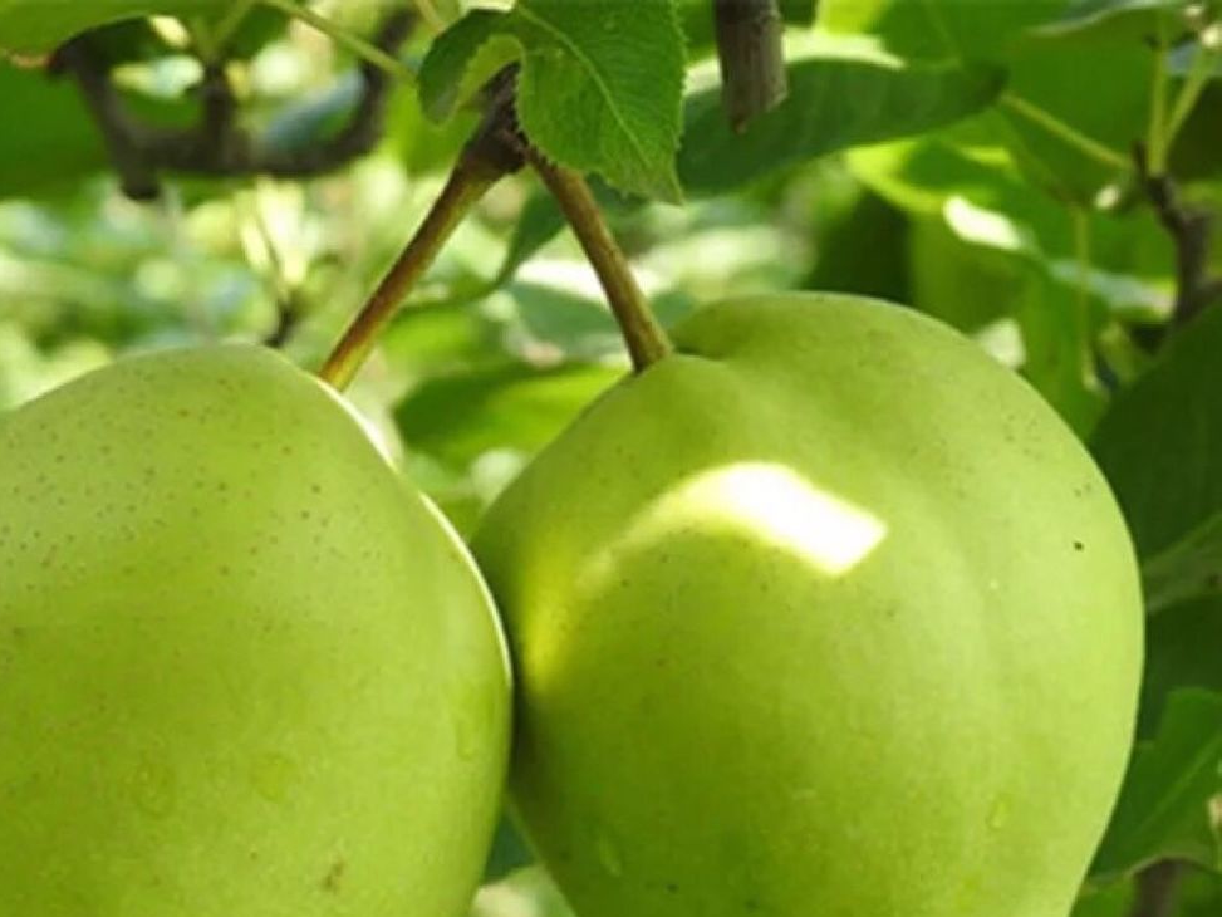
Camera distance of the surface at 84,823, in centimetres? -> Close to 51.7 cm.
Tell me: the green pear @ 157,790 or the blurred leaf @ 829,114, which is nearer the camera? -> The green pear, I think.
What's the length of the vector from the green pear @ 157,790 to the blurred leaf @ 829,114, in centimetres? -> Straight line: 17.8 cm.
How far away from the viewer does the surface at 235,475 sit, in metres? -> Approximately 0.534 m.
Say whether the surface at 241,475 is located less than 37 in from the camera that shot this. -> yes
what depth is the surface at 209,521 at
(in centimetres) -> 52.9 cm from the camera.
